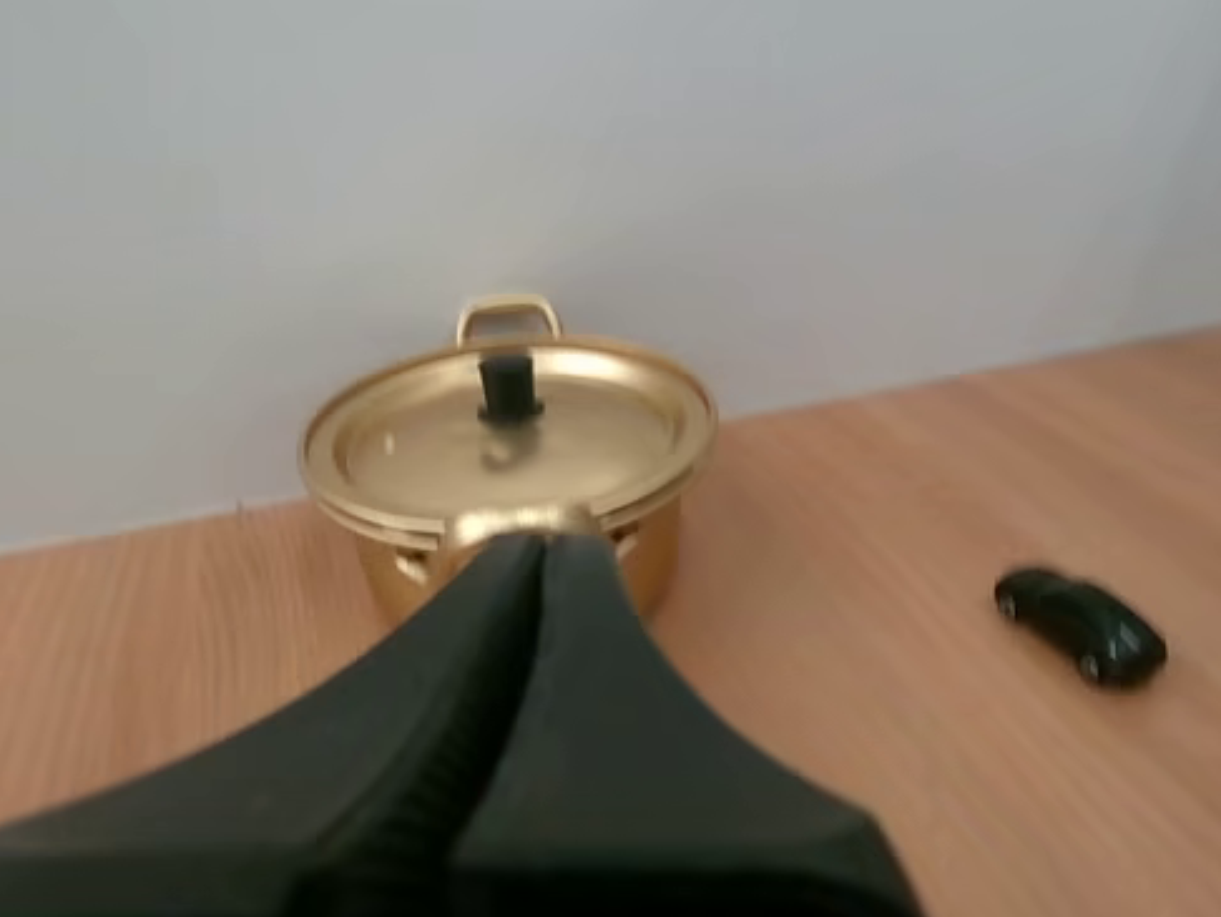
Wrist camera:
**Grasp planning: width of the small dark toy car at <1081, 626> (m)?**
My estimate is 0.030 meters.

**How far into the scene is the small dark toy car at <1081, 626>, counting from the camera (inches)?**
Roughly 14.0 inches from the viewpoint.

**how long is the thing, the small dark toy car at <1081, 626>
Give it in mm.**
That's around 62 millimeters.

